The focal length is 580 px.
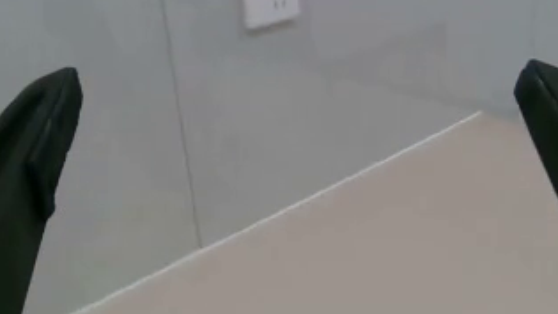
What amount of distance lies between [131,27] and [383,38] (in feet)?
1.117

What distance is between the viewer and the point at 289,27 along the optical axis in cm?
62.5

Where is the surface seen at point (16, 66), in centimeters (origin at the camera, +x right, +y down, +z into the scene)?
(-21.3, -7.4, 46.1)

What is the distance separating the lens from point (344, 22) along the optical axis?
67.4 centimetres

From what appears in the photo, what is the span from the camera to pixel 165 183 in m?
0.591

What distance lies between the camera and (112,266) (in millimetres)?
588

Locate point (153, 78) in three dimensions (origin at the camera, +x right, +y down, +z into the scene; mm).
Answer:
(-120, -74, 543)

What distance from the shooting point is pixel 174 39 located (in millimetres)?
544

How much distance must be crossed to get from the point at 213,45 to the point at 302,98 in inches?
5.51

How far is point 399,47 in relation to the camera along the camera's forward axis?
0.751m

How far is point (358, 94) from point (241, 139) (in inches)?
7.11

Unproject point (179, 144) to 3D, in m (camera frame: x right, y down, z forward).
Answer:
(-0.101, -0.013, 0.586)

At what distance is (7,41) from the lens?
1.479 ft

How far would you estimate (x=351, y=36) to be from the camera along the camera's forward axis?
0.690m

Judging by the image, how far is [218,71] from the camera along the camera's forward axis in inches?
23.07

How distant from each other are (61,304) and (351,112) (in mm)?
399
